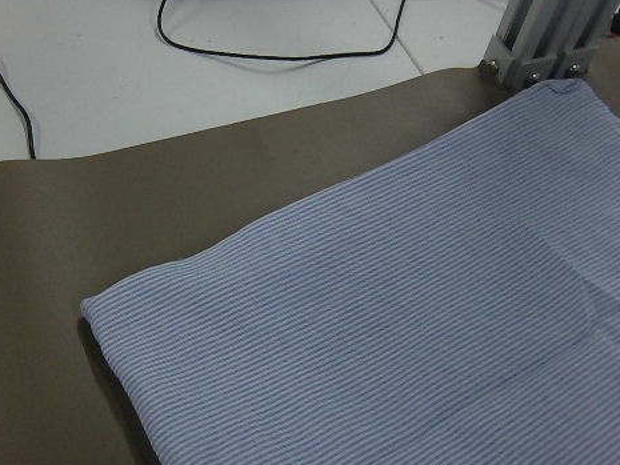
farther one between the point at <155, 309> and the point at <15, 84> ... point at <15, 84>
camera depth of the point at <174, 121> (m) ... 0.528
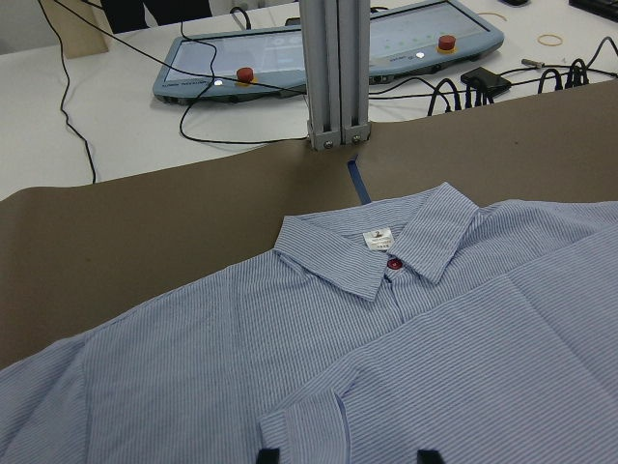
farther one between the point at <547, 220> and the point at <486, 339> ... point at <547, 220>
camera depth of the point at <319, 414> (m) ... 0.301
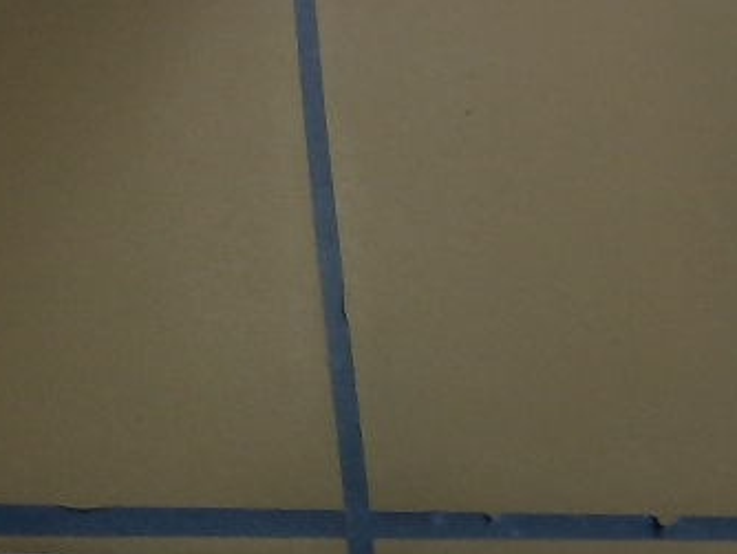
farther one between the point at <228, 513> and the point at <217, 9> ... point at <217, 9>
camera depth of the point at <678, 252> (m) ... 0.477
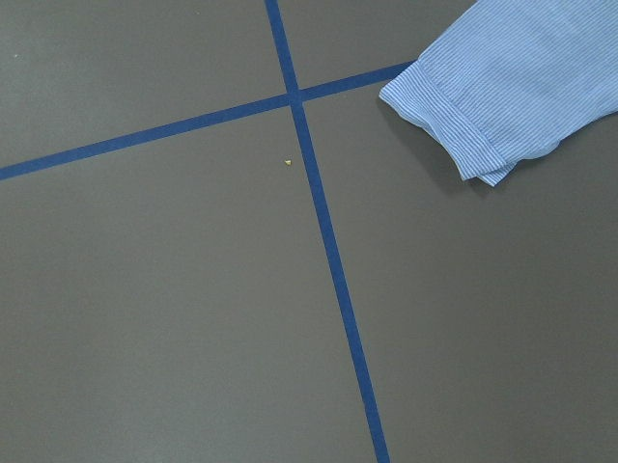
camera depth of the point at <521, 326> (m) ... 0.349
